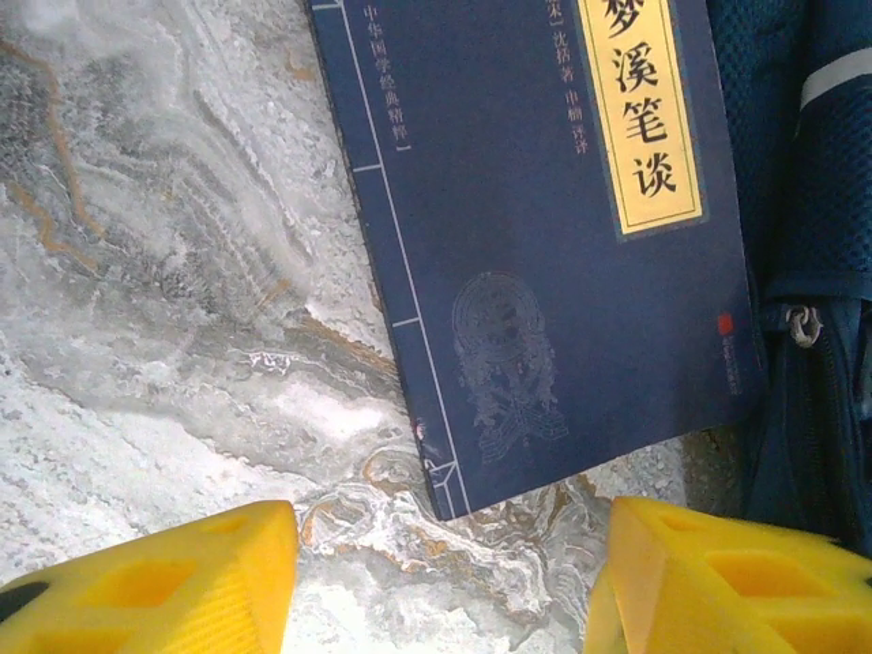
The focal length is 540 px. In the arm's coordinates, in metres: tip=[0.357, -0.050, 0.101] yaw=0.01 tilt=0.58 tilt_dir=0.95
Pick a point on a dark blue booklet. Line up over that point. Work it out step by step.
Dark blue booklet: at (545, 273)
Spot straight below the gripper: (353, 439)
Offset right in the image ≈ 0.063 m
Offset up in the image ≈ 0.054 m
Image right, in the arm's axes = (cos(yaw), sin(yaw)) = (cos(0.01), sin(0.01)) = (1.000, 0.010)
Image up, in the arm's axes = (-sin(yaw), cos(yaw)) = (-0.010, 1.000)
Move = offset right · image right + offset up · image up = 0.063 · (1.000, 0.010) + 0.054 · (-0.010, 1.000) = (0.062, 0.055) m
Target = tip + move = (0.357, -0.050) + (0.062, 0.055) = (0.419, 0.005) m
Distance to move = √(0.062² + 0.055²) = 0.083 m
Lined up already (within 0.02 m)? 0.083 ≥ 0.02, so no
